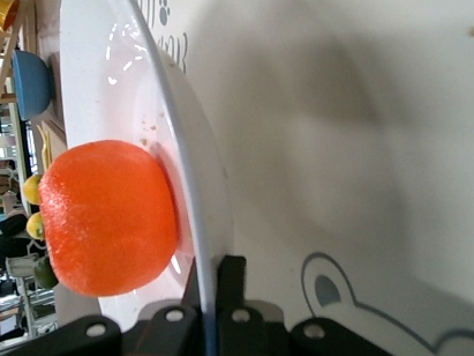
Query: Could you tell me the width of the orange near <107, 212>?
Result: Somewhere near 5 cm.
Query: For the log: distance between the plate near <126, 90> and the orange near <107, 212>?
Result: 8 cm
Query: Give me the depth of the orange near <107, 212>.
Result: Roughly 19 cm.
